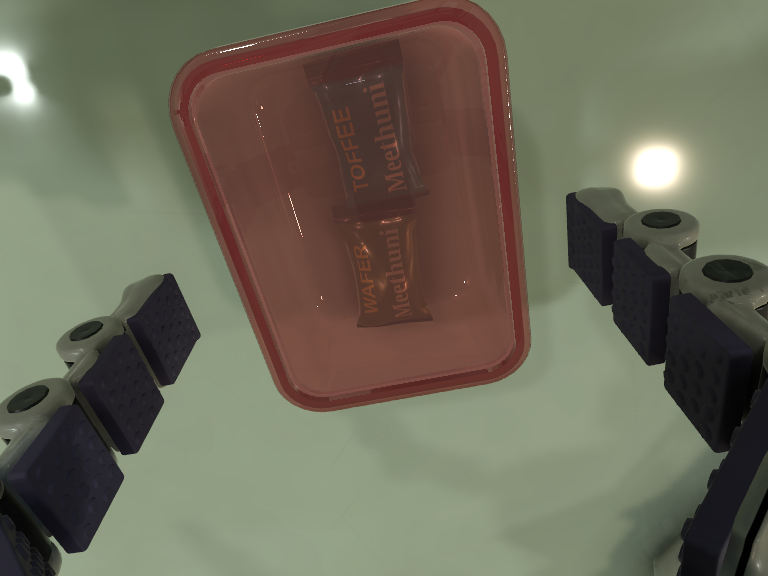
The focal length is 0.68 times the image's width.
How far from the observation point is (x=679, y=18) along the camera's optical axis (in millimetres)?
180

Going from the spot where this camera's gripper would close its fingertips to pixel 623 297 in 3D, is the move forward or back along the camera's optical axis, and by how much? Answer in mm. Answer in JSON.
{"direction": "back", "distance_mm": 34}

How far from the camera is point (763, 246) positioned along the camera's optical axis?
0.223 meters

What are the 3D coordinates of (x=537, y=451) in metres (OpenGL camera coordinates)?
(0.081, -0.086, -0.279)

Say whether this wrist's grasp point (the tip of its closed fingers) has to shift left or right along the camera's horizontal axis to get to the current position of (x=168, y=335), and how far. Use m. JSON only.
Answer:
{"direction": "left", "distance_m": 0.055}

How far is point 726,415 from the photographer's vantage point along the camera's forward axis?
86mm

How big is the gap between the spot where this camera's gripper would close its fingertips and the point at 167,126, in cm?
10.3

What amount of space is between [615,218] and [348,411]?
17.5 cm

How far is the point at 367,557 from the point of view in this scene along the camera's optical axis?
0.320 m

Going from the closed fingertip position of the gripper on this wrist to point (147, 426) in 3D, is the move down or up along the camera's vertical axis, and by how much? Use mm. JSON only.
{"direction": "down", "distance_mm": 37}

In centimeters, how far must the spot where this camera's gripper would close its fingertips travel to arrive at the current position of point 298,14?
9.4

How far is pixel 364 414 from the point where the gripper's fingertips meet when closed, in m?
0.132

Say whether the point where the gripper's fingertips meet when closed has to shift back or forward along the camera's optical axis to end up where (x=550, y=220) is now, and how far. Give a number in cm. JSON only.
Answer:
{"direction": "forward", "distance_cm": 6.5}

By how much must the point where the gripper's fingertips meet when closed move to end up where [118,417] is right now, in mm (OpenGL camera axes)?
(-55, -32, 33)

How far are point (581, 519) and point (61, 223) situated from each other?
0.305 metres

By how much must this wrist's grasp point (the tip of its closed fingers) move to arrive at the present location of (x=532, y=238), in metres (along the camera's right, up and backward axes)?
(0.064, 0.016, -0.069)

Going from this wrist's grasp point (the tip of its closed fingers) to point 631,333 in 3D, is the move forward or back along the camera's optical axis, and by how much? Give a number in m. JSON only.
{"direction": "back", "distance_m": 0.035}

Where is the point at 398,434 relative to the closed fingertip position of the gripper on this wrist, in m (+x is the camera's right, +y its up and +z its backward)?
(0.011, -0.079, -0.121)

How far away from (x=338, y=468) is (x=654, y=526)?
0.190m

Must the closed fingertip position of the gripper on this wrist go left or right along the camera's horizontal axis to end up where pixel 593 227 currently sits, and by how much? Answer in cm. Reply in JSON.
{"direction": "right", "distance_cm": 5.3}
